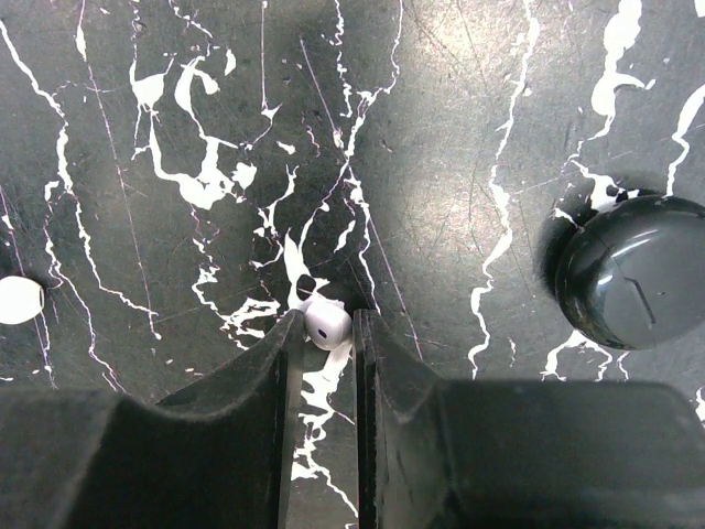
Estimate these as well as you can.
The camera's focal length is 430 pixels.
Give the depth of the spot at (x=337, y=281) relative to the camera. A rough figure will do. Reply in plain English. The distance between the lens and the spot at (x=337, y=281) is 6 inches.
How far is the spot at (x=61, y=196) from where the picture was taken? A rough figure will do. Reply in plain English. Along the camera's viewing axis, the spot at (x=61, y=196) is 5 inches out.
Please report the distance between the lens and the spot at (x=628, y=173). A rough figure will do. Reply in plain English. The estimated depth of the spot at (x=628, y=173) from the camera is 5 inches.
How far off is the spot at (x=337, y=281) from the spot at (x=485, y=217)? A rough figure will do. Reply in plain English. From the spot at (x=485, y=217) to the spot at (x=337, y=281) it is 2 inches.
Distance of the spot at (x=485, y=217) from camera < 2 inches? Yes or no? No.
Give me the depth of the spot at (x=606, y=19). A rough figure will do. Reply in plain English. The spot at (x=606, y=19) appears at a camera distance of 4 inches.
